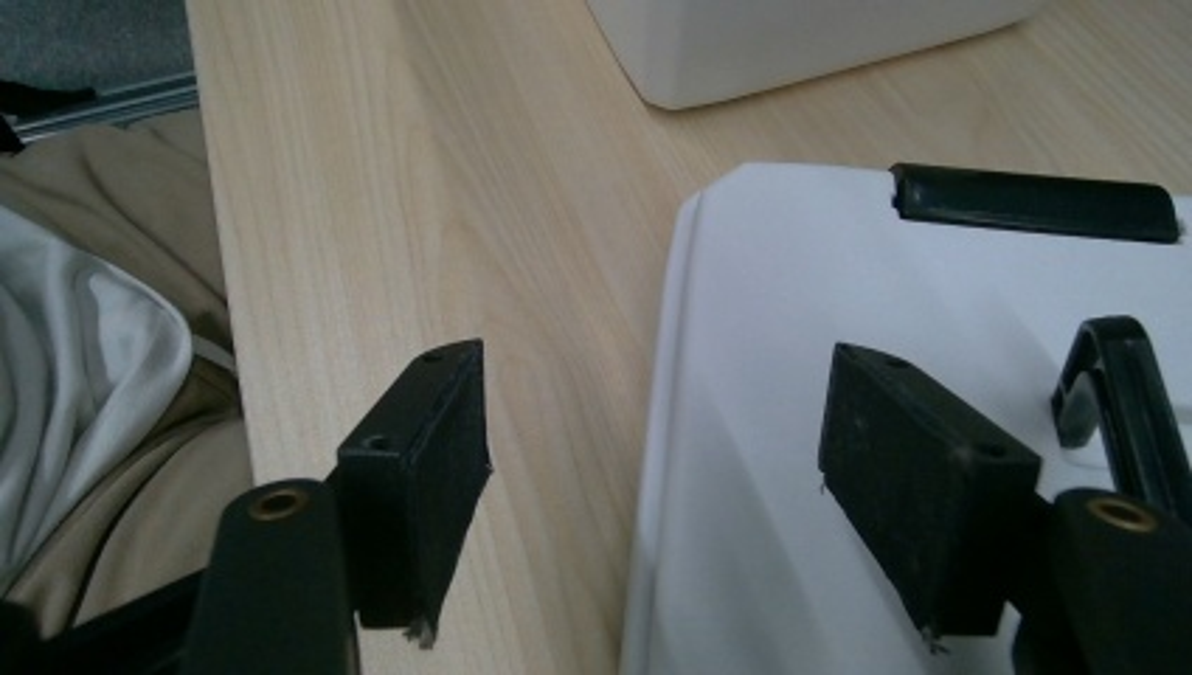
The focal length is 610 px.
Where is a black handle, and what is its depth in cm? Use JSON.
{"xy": [1117, 372], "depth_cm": 8.8}
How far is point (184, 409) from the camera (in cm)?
27.1
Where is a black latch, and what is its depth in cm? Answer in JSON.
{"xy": [1033, 201], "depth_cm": 15.6}
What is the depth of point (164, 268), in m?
0.29
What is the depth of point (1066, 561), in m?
0.06
